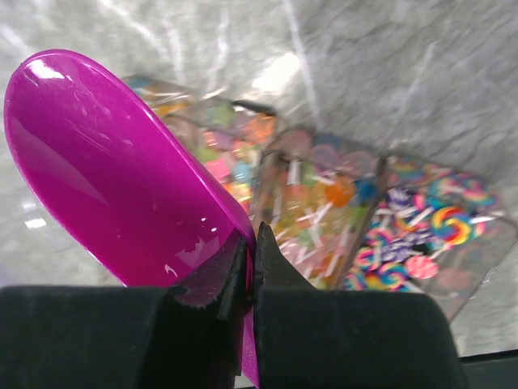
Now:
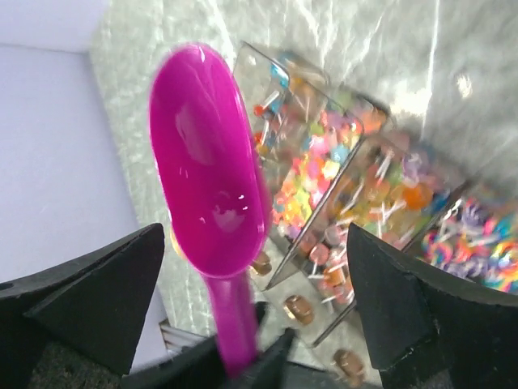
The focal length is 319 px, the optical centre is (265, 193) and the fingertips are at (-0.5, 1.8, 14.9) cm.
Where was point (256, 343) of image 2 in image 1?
out of view
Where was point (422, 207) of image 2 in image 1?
[349, 200]
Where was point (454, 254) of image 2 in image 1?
[395, 235]
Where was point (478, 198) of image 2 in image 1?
[398, 175]
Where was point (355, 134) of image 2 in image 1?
[250, 147]
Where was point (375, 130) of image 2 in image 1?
[267, 134]
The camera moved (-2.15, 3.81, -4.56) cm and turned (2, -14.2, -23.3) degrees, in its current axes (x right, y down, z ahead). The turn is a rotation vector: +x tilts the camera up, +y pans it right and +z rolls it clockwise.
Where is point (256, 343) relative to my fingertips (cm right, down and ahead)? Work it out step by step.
Match in image 1: out of view, so can't triangulate
Depth ≈ 20.4 cm
Right of the camera = (x - centre x) · depth / focal length = (256 - 265) · 20.4 / 319 = -0.6 cm
Down from the camera = (y - centre y) · depth / focal length = (343 - 193) · 20.4 / 319 = 9.6 cm
From the fingertips = (right, down, depth) - fingertips = (-0.6, 9.6, 20.4) - (-0.5, 1.8, 14.9) = (-0.1, 7.8, 5.5) cm
Between the fingers? no
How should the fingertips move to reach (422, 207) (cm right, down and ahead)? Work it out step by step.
Match in image 1: (349, 200)
Lens distortion: small
Corrected for the turn = (349, 200) rotated by (-2, 14.2, 23.3) degrees = (426, 265)
Parallax in y = 265 - 207 = 58 px
Pixels from centre = 265 - 193 = 72 px
Depth = (focal length · move down - pixels from centre · move ahead) / parallax = (319 · 3.81 - 72 · (-4.56)) / 58 = (1215.39 - (-328.32)) / 58 = 1543.71 / 58 = 26.6 cm
Right of the camera ≈ 13.3 cm
Down from the camera ≈ 1.2 cm
From the fingertips = (right, down, depth) - fingertips = (13.3, 1.2, 26.6) - (-0.5, 1.8, 14.9) = (13.8, -0.6, 11.7) cm
Between the fingers? no
